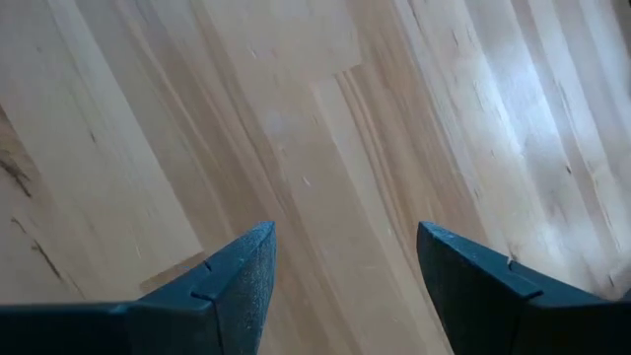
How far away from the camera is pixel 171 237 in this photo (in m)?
0.152

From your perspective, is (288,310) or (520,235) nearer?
(288,310)

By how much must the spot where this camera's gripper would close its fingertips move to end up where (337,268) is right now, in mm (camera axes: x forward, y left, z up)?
(72, 0, -32)

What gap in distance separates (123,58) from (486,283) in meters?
0.169

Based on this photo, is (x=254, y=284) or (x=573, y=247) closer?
(x=254, y=284)

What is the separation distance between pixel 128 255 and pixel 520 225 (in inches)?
9.80

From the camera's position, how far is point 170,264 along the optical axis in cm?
15.1

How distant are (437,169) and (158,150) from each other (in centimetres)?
16.3

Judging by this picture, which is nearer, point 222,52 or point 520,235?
point 222,52

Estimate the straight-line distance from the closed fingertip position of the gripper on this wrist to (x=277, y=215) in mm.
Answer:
69

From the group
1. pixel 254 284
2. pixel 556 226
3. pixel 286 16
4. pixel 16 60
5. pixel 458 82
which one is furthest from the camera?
pixel 556 226

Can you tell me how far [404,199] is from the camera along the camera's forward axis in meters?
0.198

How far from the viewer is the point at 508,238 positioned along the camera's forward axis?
22.6cm

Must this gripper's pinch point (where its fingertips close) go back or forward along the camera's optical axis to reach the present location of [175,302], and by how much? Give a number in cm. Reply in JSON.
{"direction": "back", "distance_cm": 5.2}

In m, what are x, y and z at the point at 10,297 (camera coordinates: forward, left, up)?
(0.131, 0.128, -0.049)

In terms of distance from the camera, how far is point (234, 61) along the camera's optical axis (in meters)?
0.165

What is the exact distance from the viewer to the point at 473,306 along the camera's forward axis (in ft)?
0.242

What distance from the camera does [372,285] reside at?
7.40 inches

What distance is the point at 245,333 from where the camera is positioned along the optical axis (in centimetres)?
7.5

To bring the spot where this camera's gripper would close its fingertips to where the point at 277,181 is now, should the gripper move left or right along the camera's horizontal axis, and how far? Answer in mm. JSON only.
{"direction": "left", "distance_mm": 33}

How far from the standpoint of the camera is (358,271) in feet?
0.607

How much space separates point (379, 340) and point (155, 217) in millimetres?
142

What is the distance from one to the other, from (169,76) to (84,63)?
35 millimetres

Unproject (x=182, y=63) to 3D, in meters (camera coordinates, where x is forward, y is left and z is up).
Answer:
(0.157, 0.067, 0.057)

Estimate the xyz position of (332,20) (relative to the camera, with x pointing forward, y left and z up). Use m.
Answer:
(0.185, -0.008, 0.092)

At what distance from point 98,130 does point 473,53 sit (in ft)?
0.759

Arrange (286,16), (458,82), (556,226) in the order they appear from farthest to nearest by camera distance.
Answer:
(556,226), (458,82), (286,16)
